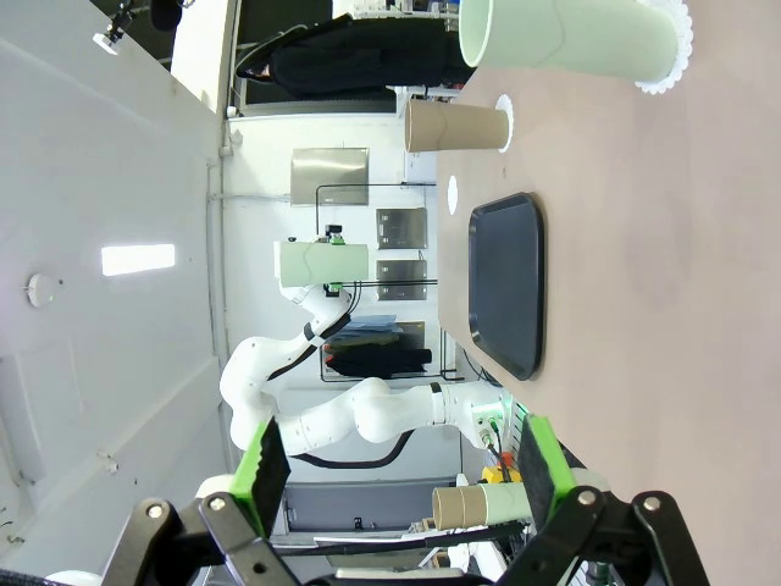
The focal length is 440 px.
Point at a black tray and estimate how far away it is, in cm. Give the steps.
Position in the image: (505, 226)
Endpoints: (506, 198), (506, 369)
Apparent size = 369 - 198 = 171 px
Physical size ≈ 26.4 cm
Distance from the camera = focal length * physical size / apparent size = 440 * 26.4 / 171 = 67.9 cm
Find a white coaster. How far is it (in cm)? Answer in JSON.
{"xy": [676, 73], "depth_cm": 25.8}
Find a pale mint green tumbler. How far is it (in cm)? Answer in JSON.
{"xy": [625, 39], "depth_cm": 24.4}
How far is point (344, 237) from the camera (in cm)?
438.8
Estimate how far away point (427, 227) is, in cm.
446.1
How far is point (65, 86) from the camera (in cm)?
153.4
